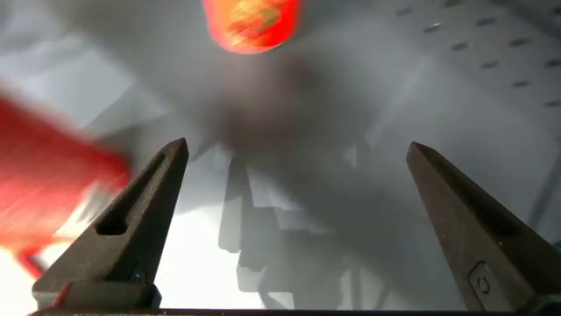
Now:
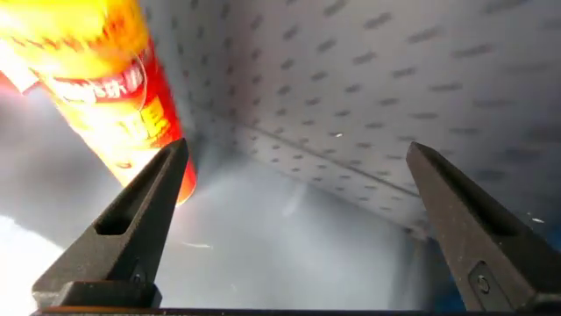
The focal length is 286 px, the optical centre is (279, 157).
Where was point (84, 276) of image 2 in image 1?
on the gripper
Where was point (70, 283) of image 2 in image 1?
on the gripper
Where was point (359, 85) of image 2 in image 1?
out of view
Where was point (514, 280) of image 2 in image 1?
on the gripper
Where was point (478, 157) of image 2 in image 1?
out of view
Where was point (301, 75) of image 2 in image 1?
out of view
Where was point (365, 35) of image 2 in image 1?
out of view
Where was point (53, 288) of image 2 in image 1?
on the gripper
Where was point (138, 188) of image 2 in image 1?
on the gripper
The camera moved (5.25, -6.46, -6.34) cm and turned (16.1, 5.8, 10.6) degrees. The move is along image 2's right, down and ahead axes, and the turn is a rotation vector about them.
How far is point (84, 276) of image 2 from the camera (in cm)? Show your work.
In image 1: it moves with the camera, so can't triangulate
Estimated depth ~ 6.3 cm
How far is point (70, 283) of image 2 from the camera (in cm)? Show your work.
In image 1: it moves with the camera, so can't triangulate
Estimated depth ~ 5.9 cm
